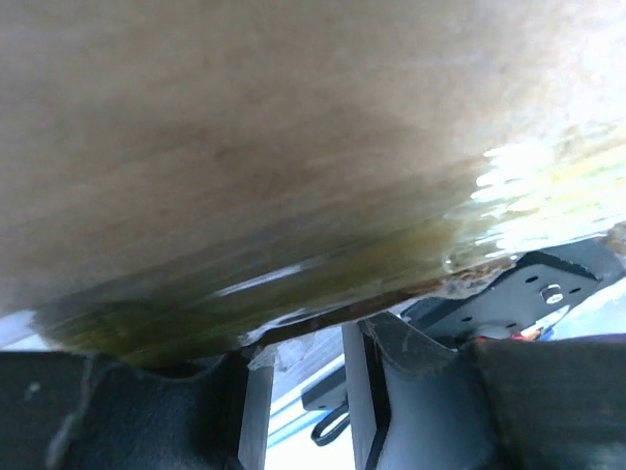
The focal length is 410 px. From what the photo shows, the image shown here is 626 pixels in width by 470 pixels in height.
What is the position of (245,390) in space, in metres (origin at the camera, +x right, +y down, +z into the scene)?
(-0.013, 0.031, 0.081)

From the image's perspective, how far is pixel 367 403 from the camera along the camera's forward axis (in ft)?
0.25

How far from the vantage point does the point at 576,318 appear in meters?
0.26

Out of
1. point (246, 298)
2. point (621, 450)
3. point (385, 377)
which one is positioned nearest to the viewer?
point (621, 450)

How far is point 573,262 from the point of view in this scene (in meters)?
0.20

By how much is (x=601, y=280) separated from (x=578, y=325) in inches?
2.76

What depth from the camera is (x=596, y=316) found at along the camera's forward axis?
263 mm

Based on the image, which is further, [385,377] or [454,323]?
[454,323]

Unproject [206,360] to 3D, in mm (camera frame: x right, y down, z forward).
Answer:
(-20, 24, 77)

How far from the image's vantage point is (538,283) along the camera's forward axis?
204mm

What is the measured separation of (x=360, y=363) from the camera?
3.51 inches

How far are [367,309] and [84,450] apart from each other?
0.07 meters

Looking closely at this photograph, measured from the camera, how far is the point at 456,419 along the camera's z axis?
0.04 metres

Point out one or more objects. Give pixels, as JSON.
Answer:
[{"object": "box", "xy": [244, 137]}]

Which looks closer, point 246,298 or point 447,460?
point 447,460

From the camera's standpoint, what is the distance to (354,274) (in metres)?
0.09

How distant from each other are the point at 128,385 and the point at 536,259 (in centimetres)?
18.9
